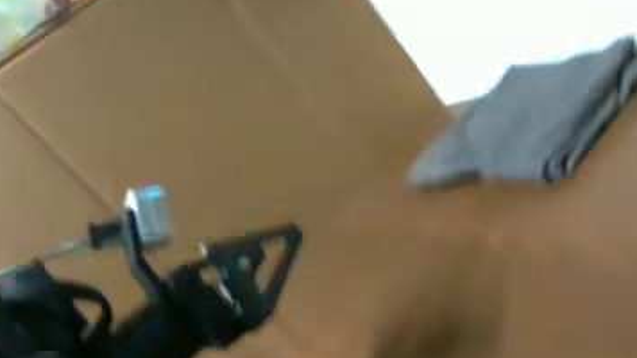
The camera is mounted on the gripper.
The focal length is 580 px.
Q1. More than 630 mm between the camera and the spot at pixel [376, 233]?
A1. yep

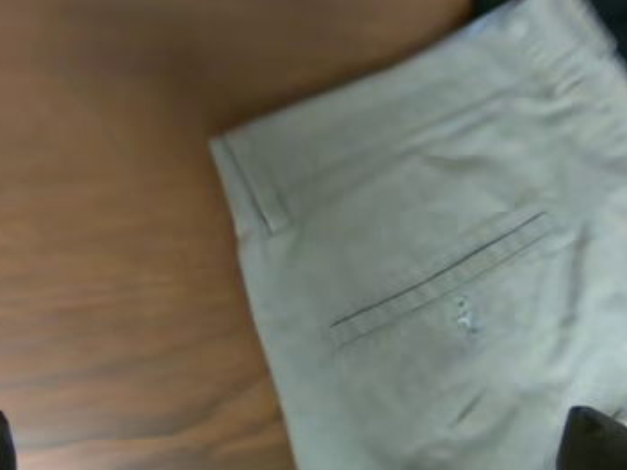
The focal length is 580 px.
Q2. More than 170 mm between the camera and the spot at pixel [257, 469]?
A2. yep

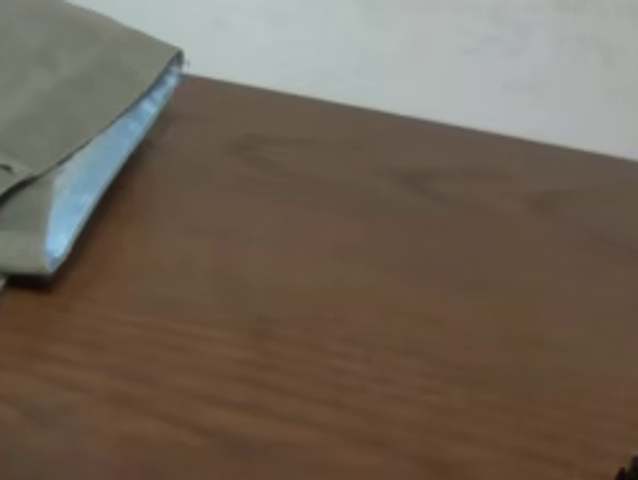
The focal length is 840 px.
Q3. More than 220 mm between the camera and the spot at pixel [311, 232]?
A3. yep

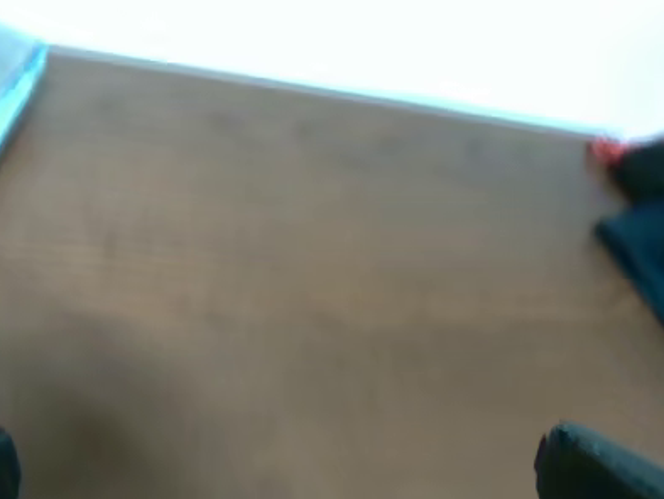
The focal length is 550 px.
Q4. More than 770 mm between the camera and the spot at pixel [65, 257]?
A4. nope

